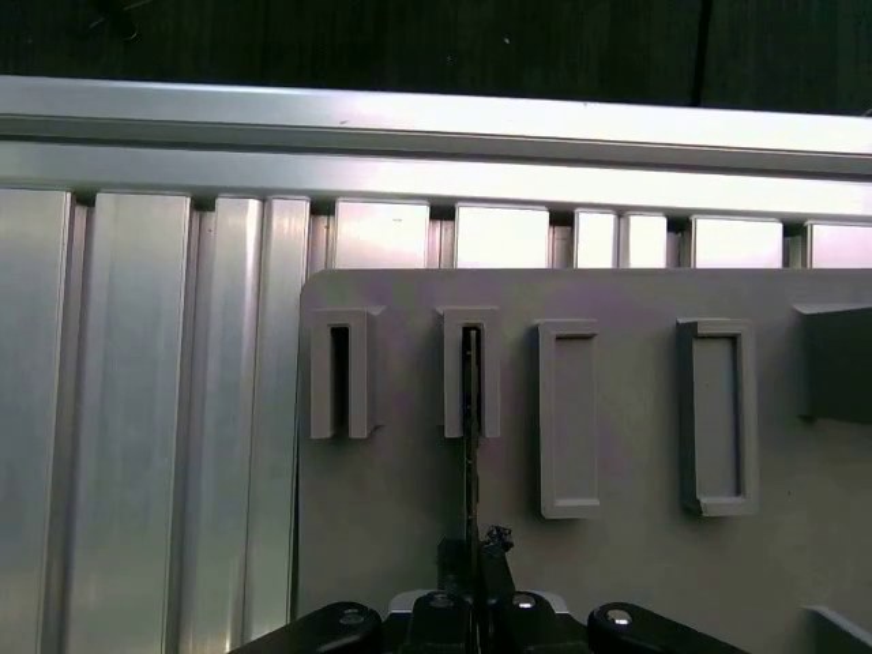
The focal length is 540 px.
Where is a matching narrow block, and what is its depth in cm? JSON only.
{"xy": [567, 341], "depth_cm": 16.3}
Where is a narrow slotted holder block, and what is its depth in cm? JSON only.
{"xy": [715, 346], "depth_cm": 16.2}
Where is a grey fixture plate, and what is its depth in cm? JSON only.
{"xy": [733, 575], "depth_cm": 16.9}
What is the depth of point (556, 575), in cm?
16.8
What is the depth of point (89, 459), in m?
0.172
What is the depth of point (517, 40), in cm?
101.2
